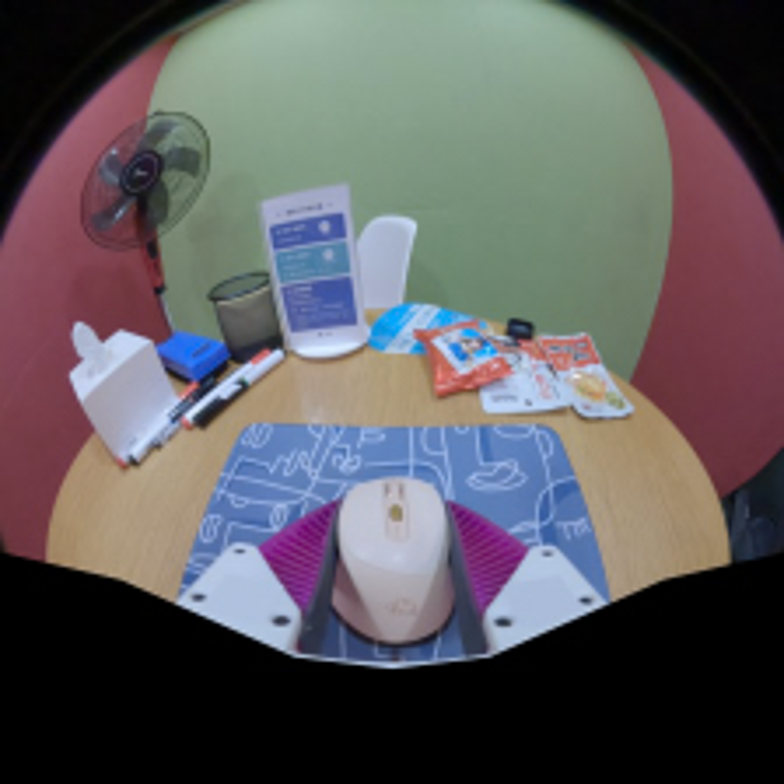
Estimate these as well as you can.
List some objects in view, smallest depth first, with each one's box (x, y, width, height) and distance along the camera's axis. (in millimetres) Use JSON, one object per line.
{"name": "blue patterned mouse pad", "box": [182, 424, 427, 241], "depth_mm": 223}
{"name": "white sign stand", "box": [259, 186, 112, 174], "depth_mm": 309}
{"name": "blue whiteboard eraser", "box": [158, 332, 73, 50], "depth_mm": 318}
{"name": "orange snack packet", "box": [413, 318, 98, 78], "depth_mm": 318}
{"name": "black mesh pen holder", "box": [206, 273, 78, 91], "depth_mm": 336}
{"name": "small black object", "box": [508, 318, 28, 22], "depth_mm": 389}
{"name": "blue plastic packet", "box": [368, 304, 104, 50], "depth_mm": 408}
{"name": "white chair", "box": [357, 214, 59, 94], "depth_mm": 750}

